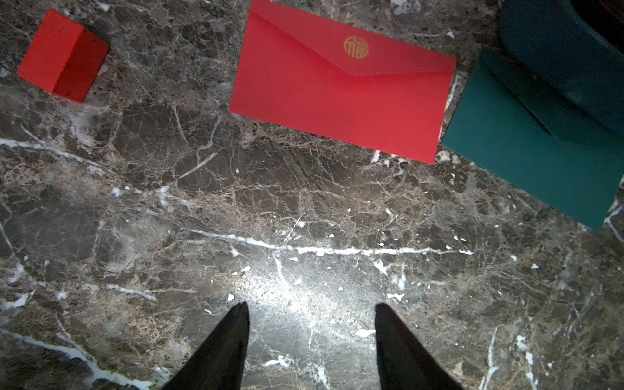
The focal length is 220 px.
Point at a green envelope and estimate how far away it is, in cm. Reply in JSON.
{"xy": [523, 133], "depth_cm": 24.5}
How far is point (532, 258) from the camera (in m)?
0.250
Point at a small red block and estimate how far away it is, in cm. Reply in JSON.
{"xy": [63, 58], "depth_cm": 17.8}
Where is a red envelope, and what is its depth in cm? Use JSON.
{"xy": [332, 80], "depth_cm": 22.6}
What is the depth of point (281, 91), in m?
0.221
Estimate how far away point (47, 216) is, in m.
0.206
